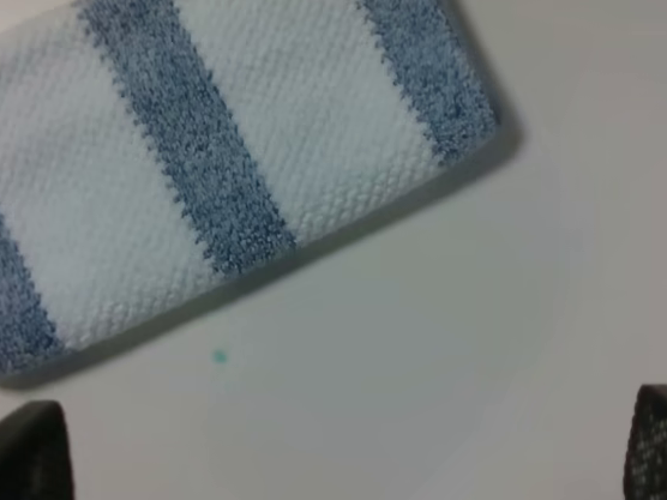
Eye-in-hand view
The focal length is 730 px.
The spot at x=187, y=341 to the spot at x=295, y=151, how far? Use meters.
0.13 m
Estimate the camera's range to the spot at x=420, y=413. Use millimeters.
419 mm
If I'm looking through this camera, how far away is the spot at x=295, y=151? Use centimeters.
40 cm
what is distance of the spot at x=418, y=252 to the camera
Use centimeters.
43 cm
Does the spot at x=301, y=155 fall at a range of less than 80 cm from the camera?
Yes
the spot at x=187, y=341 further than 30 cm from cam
Yes
